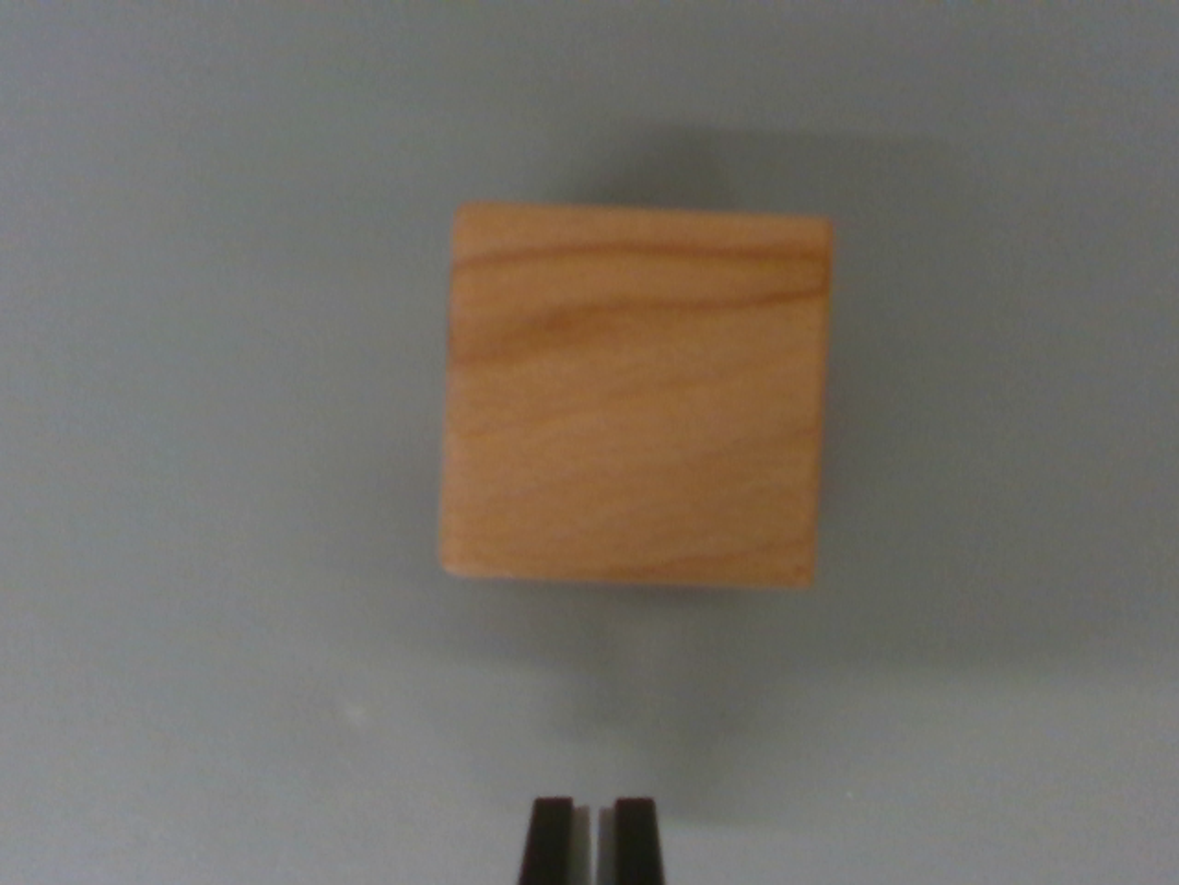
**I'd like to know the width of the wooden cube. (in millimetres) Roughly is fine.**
43

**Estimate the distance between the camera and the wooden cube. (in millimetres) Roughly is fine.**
130

